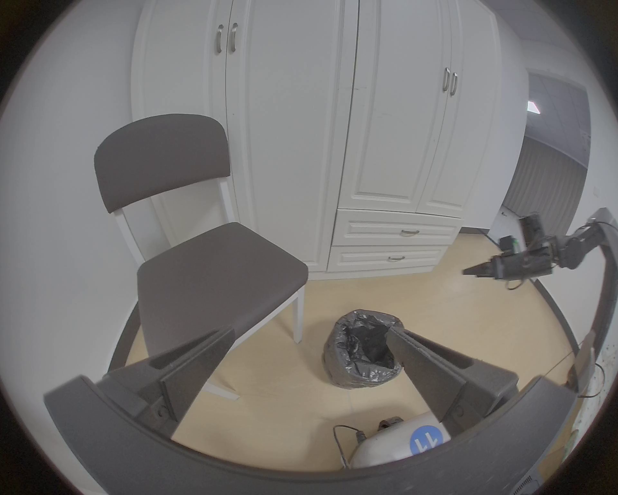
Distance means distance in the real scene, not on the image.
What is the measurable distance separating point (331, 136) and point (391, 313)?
85.0 cm

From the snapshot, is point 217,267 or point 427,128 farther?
point 427,128

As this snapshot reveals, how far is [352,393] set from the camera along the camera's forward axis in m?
0.487

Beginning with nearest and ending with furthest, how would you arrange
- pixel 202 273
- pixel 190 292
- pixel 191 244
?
pixel 190 292, pixel 202 273, pixel 191 244

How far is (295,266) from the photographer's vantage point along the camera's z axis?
404 mm

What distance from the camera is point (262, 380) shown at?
515 mm

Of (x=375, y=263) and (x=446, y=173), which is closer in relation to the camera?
(x=446, y=173)

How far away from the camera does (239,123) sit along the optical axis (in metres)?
0.437

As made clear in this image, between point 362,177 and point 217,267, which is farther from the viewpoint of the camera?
point 362,177

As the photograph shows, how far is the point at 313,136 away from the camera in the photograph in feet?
1.607

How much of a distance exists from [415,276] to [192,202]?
4.312ft

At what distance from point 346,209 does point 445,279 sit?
0.960m

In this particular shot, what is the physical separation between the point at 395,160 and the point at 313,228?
438mm

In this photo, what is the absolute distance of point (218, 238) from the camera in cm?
47.1

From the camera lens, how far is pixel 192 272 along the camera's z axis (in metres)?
0.357

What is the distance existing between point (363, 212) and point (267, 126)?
19.29 inches

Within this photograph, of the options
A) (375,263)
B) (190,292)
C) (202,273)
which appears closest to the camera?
(190,292)

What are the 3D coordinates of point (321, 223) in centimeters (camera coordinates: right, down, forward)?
(5.4, -10.2, 70.3)

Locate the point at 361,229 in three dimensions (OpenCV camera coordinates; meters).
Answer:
(0.243, -0.081, 0.733)

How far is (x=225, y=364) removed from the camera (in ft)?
1.766

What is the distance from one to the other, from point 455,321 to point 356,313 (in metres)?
0.739

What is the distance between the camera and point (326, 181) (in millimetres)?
593

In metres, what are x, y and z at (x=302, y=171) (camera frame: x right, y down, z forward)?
(-0.020, -0.271, 0.562)
